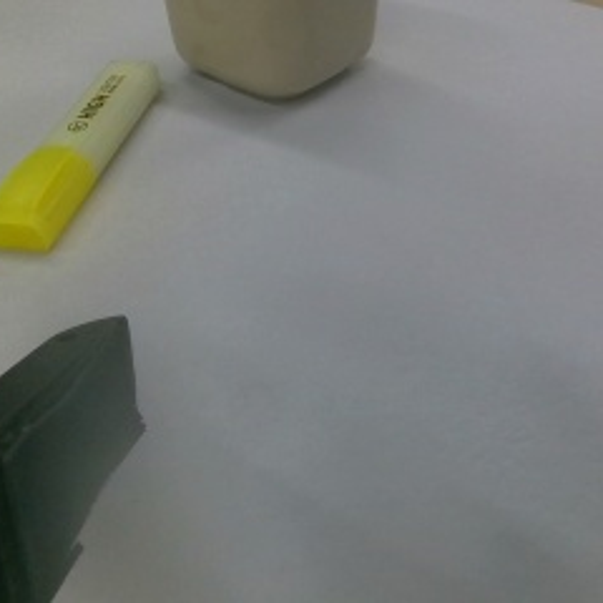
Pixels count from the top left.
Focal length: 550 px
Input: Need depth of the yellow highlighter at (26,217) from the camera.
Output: 17.1 centimetres
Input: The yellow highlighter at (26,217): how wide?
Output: 2.2 centimetres
